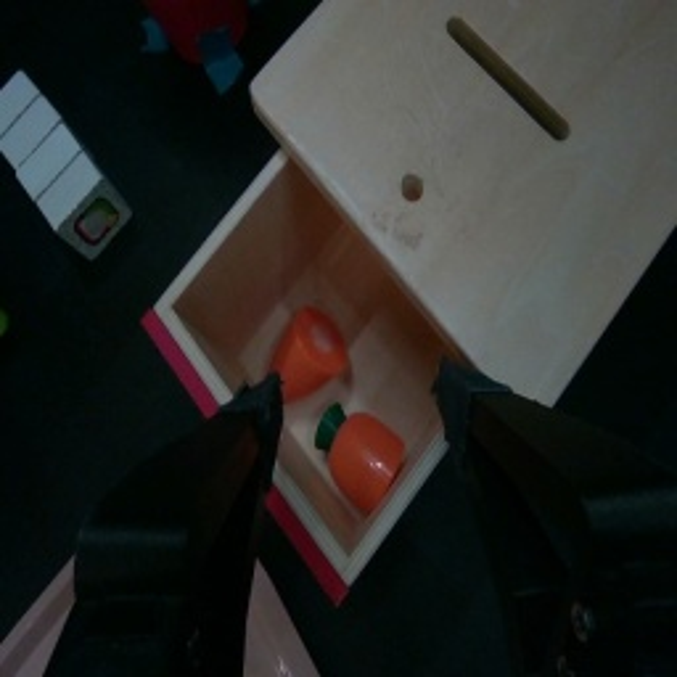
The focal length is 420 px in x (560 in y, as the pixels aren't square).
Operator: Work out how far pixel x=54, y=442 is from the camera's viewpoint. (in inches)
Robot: 9.4 inches.
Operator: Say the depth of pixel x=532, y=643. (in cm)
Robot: 9.7 centimeters.
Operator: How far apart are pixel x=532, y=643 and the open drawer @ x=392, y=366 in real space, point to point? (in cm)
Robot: 14.1 centimeters.
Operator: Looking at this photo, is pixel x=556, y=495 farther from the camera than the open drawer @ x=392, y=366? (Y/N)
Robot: N.
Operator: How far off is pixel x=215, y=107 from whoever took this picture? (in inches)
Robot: 11.1 inches.
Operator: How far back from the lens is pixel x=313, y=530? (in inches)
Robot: 5.6 inches.
